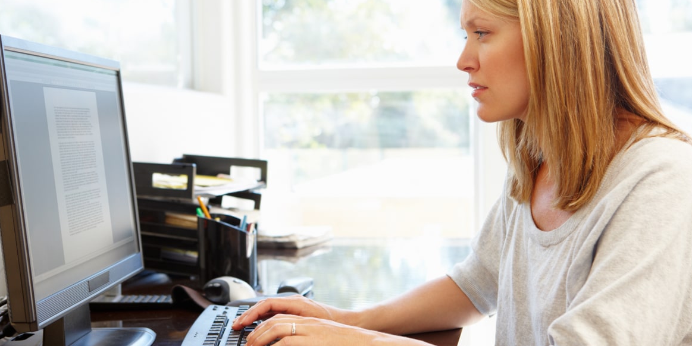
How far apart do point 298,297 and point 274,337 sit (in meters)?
0.20

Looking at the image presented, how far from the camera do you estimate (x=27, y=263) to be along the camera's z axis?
0.76m

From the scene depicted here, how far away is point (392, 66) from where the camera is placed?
8.23 feet

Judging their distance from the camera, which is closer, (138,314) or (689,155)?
(689,155)

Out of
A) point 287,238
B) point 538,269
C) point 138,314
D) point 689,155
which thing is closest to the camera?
point 689,155

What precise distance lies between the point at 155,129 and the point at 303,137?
2.99ft

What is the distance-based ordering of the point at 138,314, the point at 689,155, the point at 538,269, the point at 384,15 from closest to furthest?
the point at 689,155 < the point at 538,269 < the point at 138,314 < the point at 384,15

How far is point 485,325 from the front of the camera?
4.15ft

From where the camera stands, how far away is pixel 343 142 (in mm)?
2593

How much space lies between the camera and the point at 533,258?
0.98m

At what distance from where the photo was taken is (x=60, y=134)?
0.89m

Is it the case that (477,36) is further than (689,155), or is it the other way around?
(477,36)

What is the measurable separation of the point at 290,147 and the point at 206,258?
4.46ft

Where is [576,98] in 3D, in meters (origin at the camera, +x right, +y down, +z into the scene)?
(0.32, -0.10, 0.86)

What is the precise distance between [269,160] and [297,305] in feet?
5.48

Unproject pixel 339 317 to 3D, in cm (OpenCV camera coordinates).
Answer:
(-1, 24, 104)

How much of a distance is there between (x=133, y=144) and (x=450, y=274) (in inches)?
36.7

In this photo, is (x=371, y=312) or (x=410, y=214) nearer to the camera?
(x=371, y=312)

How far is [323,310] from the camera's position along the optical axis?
40.3 inches

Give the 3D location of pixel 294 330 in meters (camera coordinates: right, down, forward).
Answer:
(-0.07, 0.21, 0.84)

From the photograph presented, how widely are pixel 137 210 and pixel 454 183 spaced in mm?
1656

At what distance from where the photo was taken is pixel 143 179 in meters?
1.47

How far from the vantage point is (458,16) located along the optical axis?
2.47m
